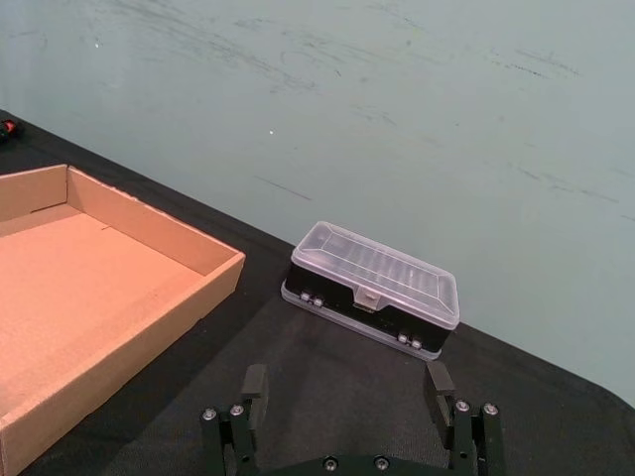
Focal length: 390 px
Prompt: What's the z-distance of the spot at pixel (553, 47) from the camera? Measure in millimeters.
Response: around 509 millimetres

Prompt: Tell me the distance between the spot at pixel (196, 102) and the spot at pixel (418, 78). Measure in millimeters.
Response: around 395 millimetres

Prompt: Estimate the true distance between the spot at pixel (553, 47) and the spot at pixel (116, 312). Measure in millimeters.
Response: around 595 millimetres

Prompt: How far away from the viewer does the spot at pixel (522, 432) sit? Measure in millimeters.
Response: around 310 millimetres

